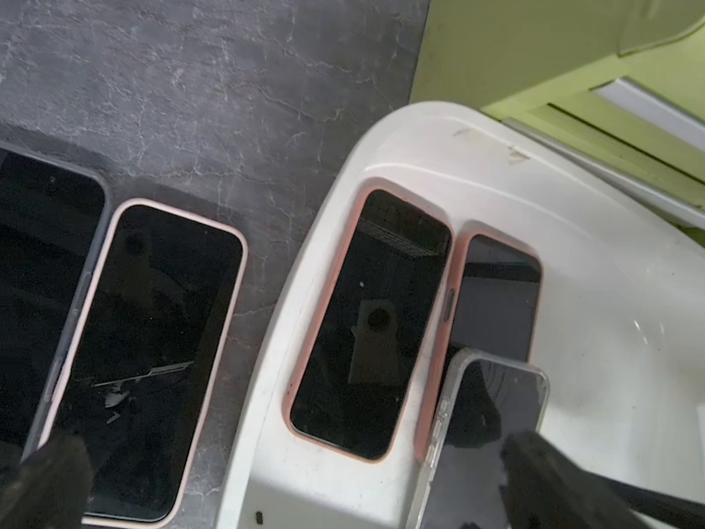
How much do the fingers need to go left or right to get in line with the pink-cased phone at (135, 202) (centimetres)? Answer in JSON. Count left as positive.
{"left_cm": 8.4}
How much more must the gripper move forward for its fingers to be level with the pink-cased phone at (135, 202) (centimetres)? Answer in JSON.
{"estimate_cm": 15.0}
